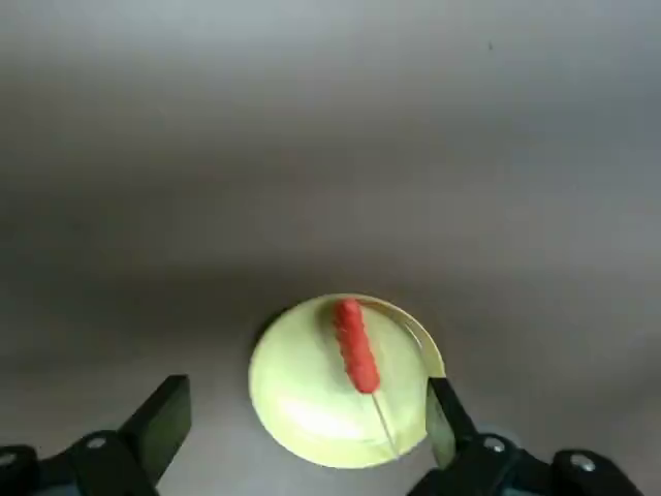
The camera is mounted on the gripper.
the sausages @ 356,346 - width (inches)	1.0
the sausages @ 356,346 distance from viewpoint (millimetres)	359
